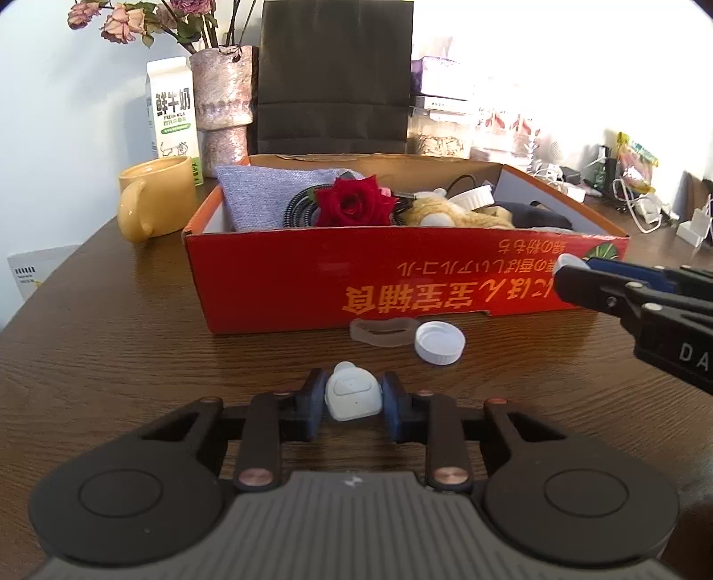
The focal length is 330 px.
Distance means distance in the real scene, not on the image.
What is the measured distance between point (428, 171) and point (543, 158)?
0.43m

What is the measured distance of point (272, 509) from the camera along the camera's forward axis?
1.94 inches

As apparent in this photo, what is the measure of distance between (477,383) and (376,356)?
0.06 metres

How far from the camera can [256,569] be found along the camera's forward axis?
3.5 cm

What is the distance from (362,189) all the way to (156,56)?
0.64 m

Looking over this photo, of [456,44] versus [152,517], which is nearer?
[152,517]

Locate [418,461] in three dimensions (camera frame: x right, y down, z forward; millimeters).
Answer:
(30, 74, 137)

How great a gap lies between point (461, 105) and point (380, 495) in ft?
1.85

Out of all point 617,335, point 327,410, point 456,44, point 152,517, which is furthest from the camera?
point 456,44

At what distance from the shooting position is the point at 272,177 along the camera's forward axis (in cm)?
26.1

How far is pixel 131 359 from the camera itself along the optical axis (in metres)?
0.18

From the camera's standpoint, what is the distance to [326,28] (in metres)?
0.41

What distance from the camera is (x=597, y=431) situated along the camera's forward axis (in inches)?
5.54

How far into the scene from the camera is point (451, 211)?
0.24 meters

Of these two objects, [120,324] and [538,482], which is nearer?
[538,482]

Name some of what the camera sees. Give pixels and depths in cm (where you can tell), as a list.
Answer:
- small white plastic case (353, 398): 14.3 cm
- box (312, 286): 18.5 cm
- milk carton (174, 112): 40.8 cm
- clear ring (383, 333)
- yellow mug (154, 199): 30.1 cm

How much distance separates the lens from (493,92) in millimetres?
548

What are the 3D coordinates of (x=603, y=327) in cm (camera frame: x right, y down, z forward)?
(20.7, 2.4, 21.8)
